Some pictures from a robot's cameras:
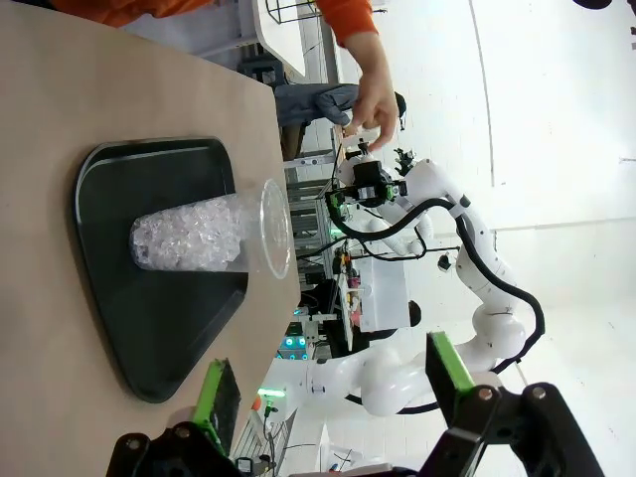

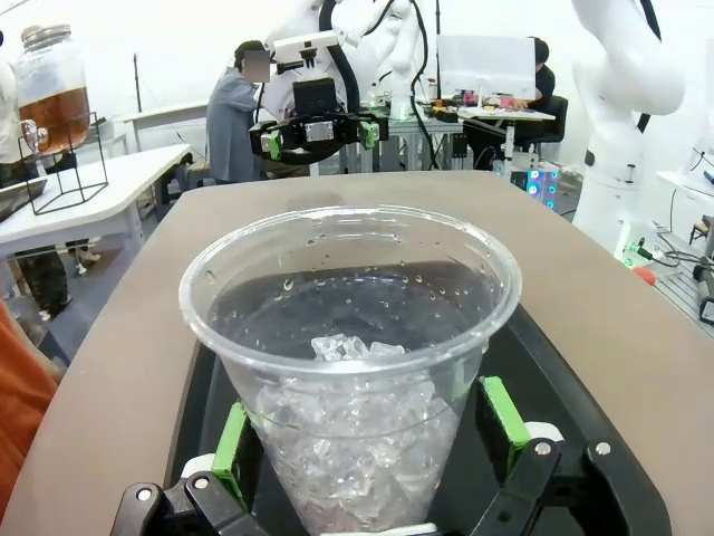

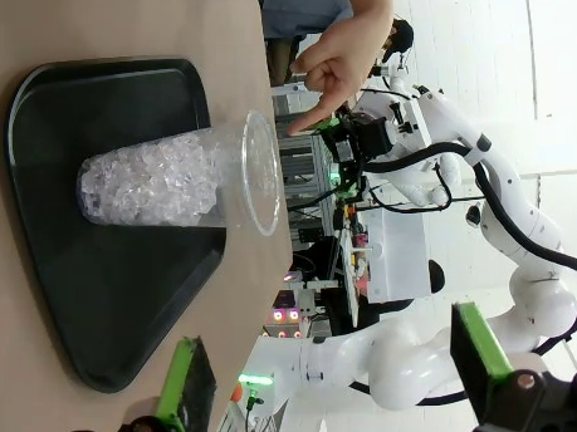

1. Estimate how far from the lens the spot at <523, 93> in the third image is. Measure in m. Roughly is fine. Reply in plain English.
The spot at <523, 93> in the third image sits 3.6 m from the camera.
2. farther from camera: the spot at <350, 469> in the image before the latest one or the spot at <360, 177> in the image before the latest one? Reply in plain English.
For the spot at <350, 469> in the image before the latest one versus the spot at <360, 177> in the image before the latest one, the deeper object is the spot at <360, 177> in the image before the latest one.
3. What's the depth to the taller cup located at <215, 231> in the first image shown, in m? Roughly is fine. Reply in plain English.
The camera sees the taller cup located at <215, 231> in the first image shown at a depth of 0.3 m.
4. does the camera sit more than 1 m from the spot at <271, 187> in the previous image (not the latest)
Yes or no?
No.
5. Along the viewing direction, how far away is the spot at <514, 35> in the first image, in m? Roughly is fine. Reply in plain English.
From the lens, the spot at <514, 35> in the first image is about 3.2 m away.
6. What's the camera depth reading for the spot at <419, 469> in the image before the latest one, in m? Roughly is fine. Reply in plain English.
From the lens, the spot at <419, 469> in the image before the latest one is about 0.1 m away.
